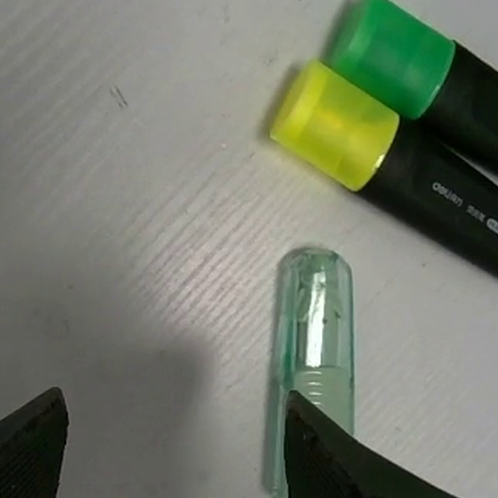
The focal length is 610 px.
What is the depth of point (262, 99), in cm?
18.5
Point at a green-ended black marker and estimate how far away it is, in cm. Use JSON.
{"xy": [415, 70], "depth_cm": 17.9}
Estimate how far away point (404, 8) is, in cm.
19.0
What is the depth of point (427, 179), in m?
0.18
